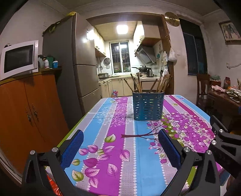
Let me know the depth of the spot at pixel column 127, row 164. [m] No need to be exact.
0.23
What distance separates the flowered tablecloth at column 114, row 135 from the blue slotted utensil holder at column 148, row 105? [m] No need to be exact.
0.20
How far into the scene is the blue slotted utensil holder at column 148, row 105, counting from the camera? [m] No need to be exact.
0.42
From where this photo was taken, how far away is the tall fridge at column 75, row 68? [m] No need to be exact.
0.83
Depth of the flowered tablecloth at column 114, row 135 from the viewer? [m] No need to be exact.
0.36
Checking: how far is the spot at pixel column 90, row 107 from my camera right now? [m] No need to be exact.
1.11
does the spot at pixel column 154, row 42 exceed 3 m in distance from the camera
no
what depth is the spot at pixel column 175, row 79 at
[m] No need to be exact.
1.43
